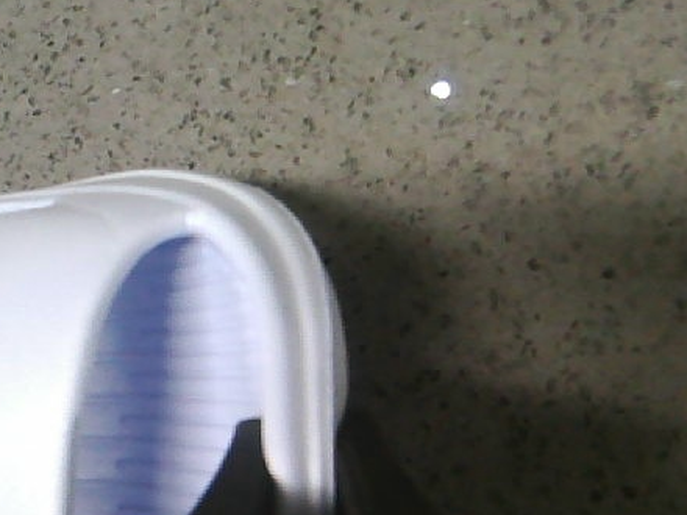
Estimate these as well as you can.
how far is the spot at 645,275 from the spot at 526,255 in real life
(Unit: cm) 2.2
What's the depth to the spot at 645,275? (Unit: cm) 15.2
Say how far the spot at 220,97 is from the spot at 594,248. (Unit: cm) 9.7
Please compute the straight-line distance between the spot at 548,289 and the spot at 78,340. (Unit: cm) 9.3
